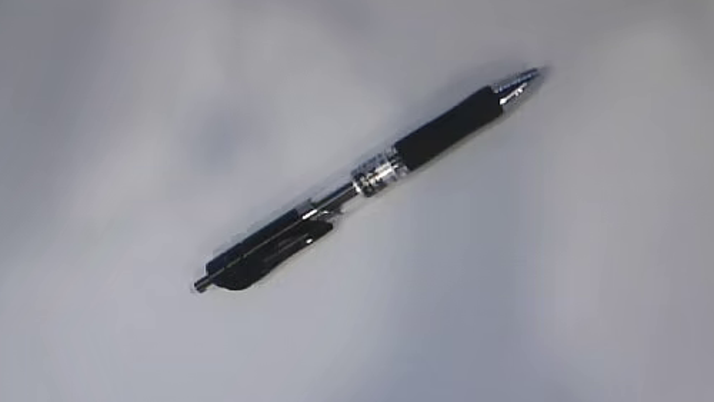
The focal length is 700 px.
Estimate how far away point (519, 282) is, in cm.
25.7
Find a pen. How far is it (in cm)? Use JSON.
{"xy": [250, 261], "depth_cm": 25.7}
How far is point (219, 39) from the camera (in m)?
0.251
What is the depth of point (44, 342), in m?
0.287
